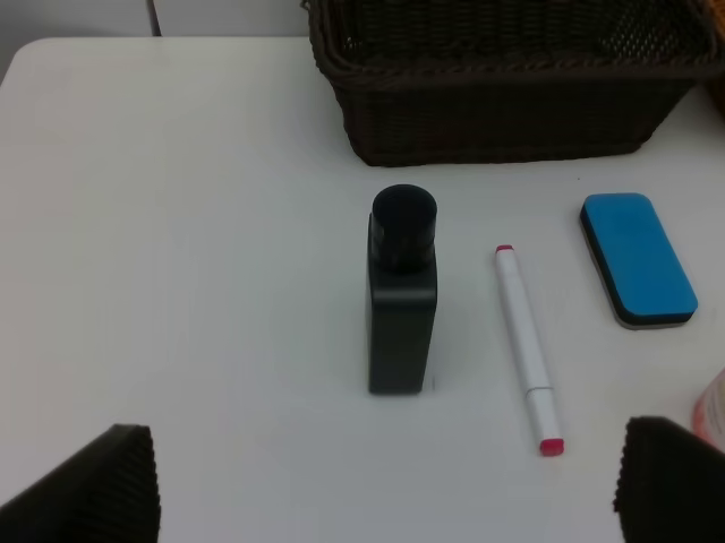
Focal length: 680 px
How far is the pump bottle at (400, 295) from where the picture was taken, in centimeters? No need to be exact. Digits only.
35
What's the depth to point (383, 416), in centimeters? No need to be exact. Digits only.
42
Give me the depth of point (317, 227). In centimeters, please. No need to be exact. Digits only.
51
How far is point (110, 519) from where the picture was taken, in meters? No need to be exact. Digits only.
0.10
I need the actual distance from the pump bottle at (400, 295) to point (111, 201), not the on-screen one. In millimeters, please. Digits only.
280
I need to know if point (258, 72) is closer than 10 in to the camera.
No.
